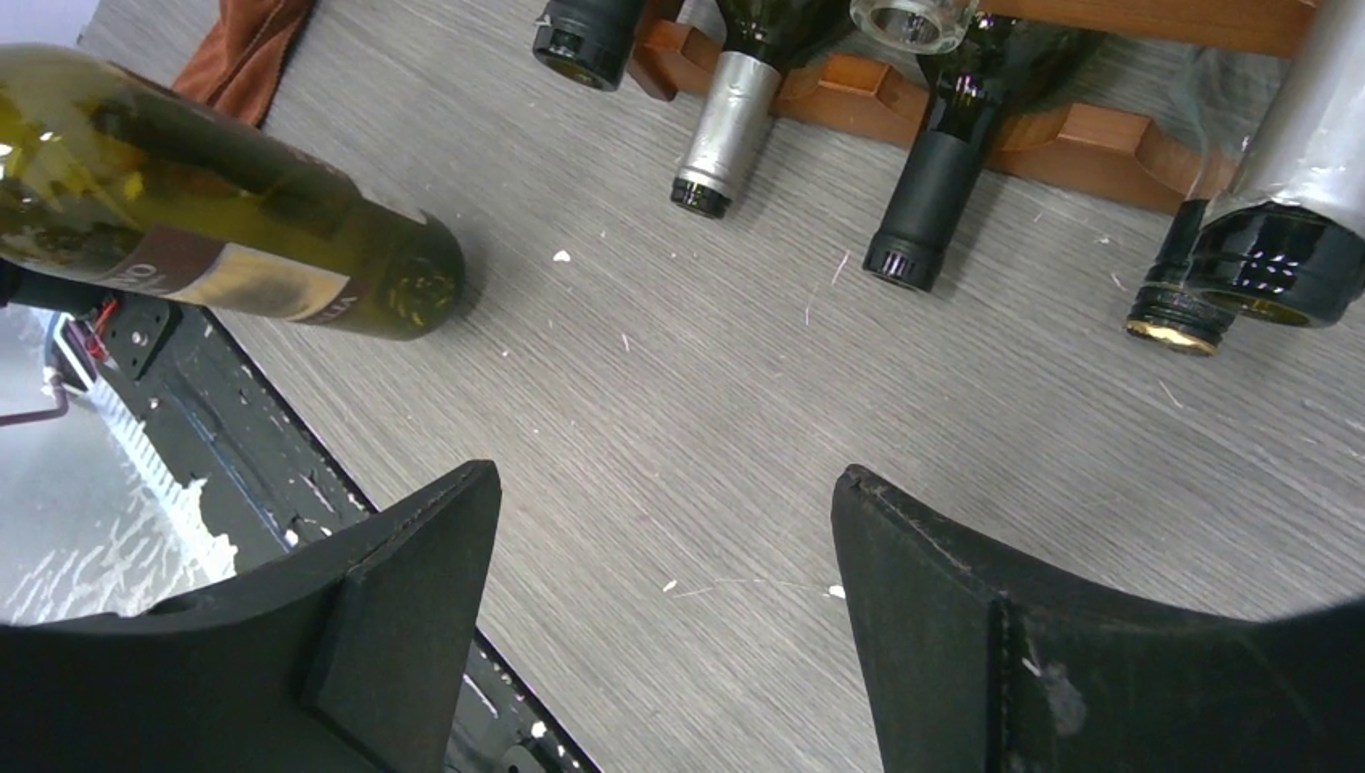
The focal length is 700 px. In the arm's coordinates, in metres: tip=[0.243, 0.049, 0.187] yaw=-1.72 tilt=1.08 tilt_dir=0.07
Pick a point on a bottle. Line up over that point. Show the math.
Bottle: at (163, 205)
Where the gripper would land: (817, 493)
Gap right in the image: about -0.182 m
Gap up in the image: about 0.094 m
Image right, in the arm's axes = (cos(yaw), sin(yaw)) = (cos(-1.72), sin(-1.72)) = (-0.149, -0.989)
Image up, in the arm's axes = (-sin(yaw), cos(yaw)) = (0.989, -0.149)
Move = gap right * image right + gap up * image up = -0.182 * (-0.149, -0.989) + 0.094 * (0.989, -0.149) = (0.120, 0.166) m
Goal = tip + move = (0.243, 0.049) + (0.120, 0.166) = (0.363, 0.215) m
Length of the move = sqrt(0.120^2 + 0.166^2) = 0.205 m
Lined up before the move (within 0.02 m)? 0.205 >= 0.02, so no
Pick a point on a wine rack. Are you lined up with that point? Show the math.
Wine rack: at (1087, 148)
Where the gripper would land: (817, 493)
Gap right in the image: about 0.110 m
Gap up in the image: about 0.121 m
Image right, in the arm's axes = (cos(yaw), sin(yaw)) = (cos(-1.72), sin(-1.72)) = (-0.149, -0.989)
Image up, in the arm's axes = (-sin(yaw), cos(yaw)) = (0.989, -0.149)
Move = gap right * image right + gap up * image up = 0.110 * (-0.149, -0.989) + 0.121 * (0.989, -0.149) = (0.103, -0.127) m
Goal = tip + move = (0.243, 0.049) + (0.103, -0.127) = (0.346, -0.078) m
Length of the move = sqrt(0.103^2 + (-0.127)^2) = 0.164 m
Lined up (within 0.02 m)? 0.164 >= 0.02, so no
